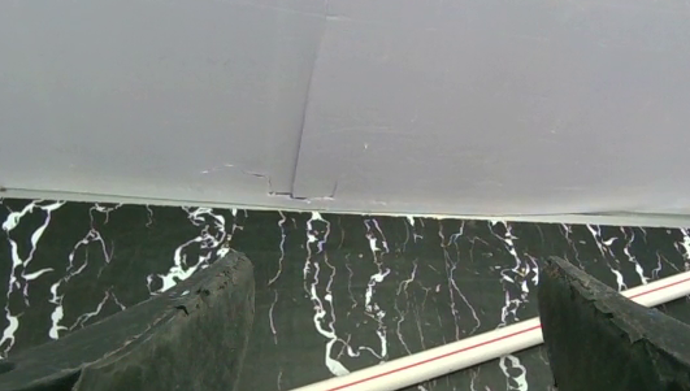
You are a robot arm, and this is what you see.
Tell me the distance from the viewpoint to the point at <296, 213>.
603 mm

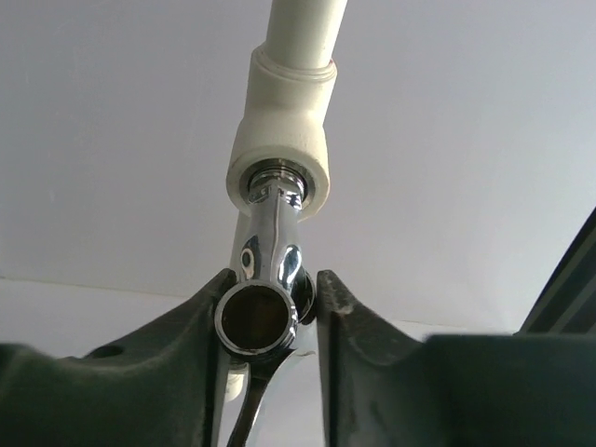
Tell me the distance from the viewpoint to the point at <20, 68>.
479 mm

